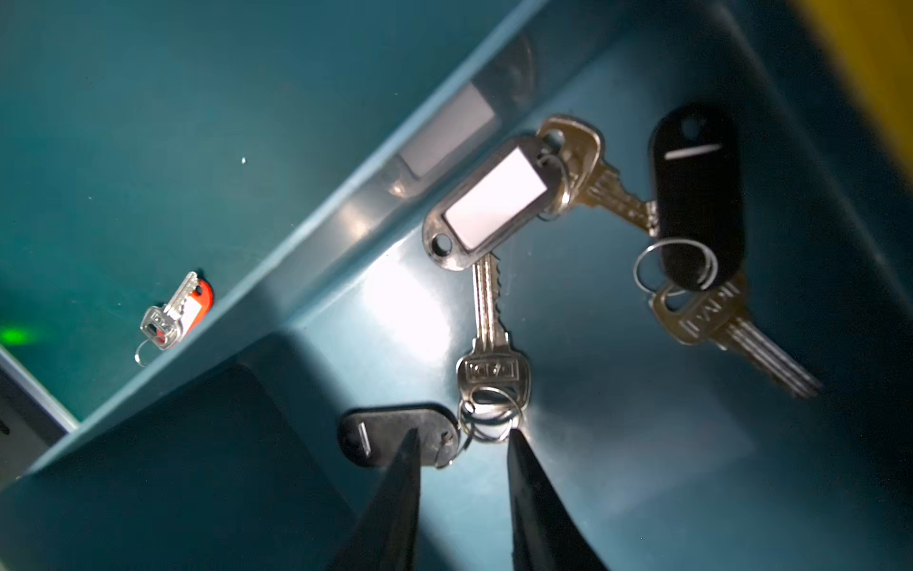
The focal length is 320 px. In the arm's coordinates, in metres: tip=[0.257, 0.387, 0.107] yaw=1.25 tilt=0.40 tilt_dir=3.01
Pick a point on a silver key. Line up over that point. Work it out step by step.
Silver key: pixel (492, 371)
Spot straight below the gripper: (461, 422)
Gap right in the image ≈ 0.011 m
Gap up in the image ≈ 0.018 m
Image right, in the arm's axes = (cos(yaw), sin(yaw)) = (cos(1.25), sin(1.25)) = (0.315, 0.949)
Image up, in the arm's axes = (-sin(yaw), cos(yaw)) = (-0.949, 0.315)
Move = gap right × image right + gap up × image up = 0.011 × (0.315, 0.949) + 0.018 × (-0.949, 0.315) = (-0.014, 0.016) m
New position = tip + move = (0.257, 0.387) + (-0.014, 0.016) = (0.243, 0.403) m
Length of the move = √((-0.014)² + 0.016²) = 0.021 m
Already lined up (within 0.02 m)? 0.021 ≥ 0.02, so no
